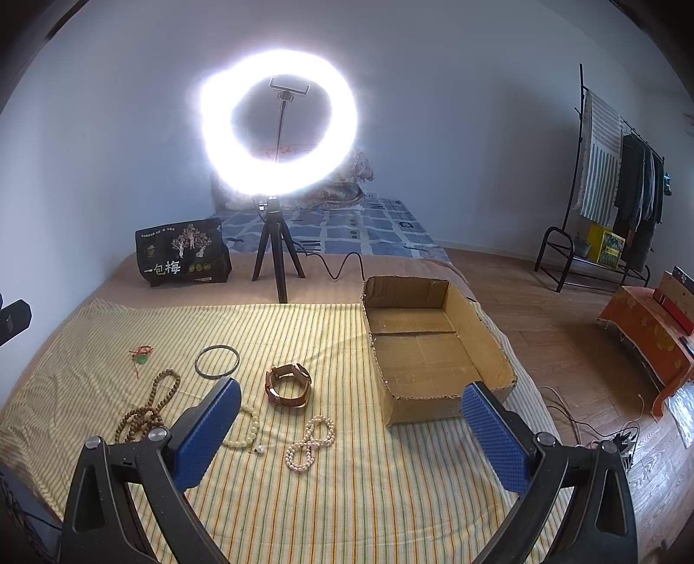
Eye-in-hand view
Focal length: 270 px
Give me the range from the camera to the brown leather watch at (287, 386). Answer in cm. 32.8 cm
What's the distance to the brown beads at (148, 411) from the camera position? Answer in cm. 25.6 cm
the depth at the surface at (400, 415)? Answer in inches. 10.5 in
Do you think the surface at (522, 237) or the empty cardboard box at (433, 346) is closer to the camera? the empty cardboard box at (433, 346)
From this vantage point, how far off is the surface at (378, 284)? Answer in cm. 47.0 cm
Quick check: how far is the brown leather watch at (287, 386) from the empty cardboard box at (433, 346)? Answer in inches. 9.0 in
